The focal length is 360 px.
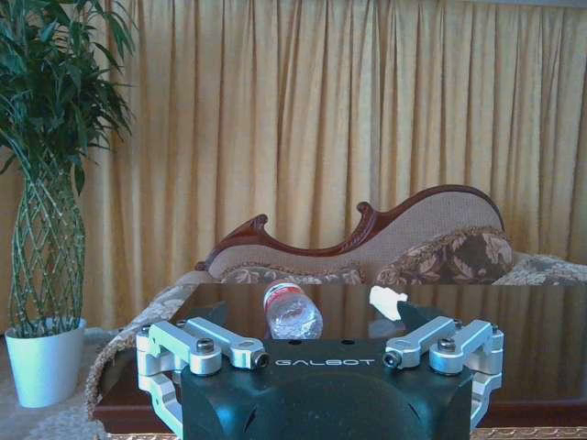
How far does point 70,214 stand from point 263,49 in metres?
1.562

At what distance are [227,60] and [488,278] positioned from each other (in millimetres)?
2033

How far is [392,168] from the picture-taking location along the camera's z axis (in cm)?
254.7

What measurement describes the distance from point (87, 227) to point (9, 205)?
520 mm

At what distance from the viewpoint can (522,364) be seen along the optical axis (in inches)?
16.89

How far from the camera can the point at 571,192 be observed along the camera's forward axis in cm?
265.2

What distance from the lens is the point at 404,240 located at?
1.928 m

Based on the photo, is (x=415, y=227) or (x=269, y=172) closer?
(x=415, y=227)

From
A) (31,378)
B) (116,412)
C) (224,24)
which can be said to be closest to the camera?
(116,412)

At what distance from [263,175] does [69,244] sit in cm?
120.4

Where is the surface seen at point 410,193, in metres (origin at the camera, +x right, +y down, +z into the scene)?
(0.800, -0.215, 2.530)

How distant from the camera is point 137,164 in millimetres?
2383

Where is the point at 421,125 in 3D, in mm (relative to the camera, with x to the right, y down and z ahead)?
(886, -704, 2550)

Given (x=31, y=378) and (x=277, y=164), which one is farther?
(x=277, y=164)

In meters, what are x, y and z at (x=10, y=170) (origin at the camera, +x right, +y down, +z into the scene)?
(-1.832, -0.350, 2.297)

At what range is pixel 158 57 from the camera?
7.686 ft

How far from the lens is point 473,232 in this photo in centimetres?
176.7

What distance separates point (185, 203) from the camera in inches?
95.91

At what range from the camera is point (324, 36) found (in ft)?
7.946

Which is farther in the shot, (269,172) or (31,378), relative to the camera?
(269,172)

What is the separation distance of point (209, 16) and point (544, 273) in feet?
7.878

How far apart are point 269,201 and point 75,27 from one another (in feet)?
4.556

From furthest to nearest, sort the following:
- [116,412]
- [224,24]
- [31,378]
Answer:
1. [224,24]
2. [31,378]
3. [116,412]
